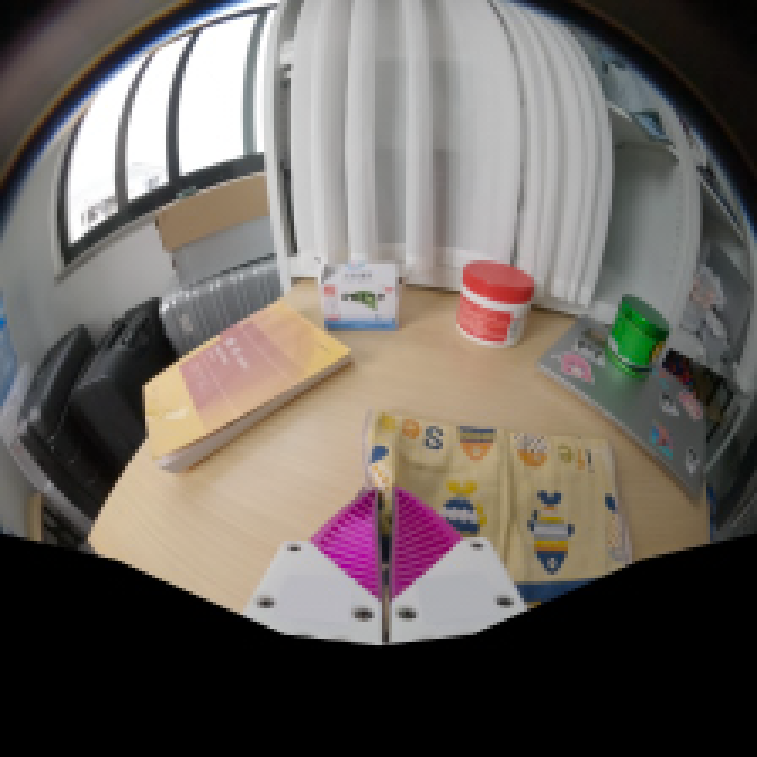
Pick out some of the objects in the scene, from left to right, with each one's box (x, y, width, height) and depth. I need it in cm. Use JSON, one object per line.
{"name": "yellow book", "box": [142, 301, 209, 172], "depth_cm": 33.4}
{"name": "cardboard box", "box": [155, 172, 122, 115], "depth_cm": 58.8}
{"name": "silver suitcase", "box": [159, 257, 125, 98], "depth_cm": 65.5}
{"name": "small white box", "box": [318, 264, 81, 67], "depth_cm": 37.2}
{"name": "white red-lidded jar", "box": [456, 260, 78, 88], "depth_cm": 32.3}

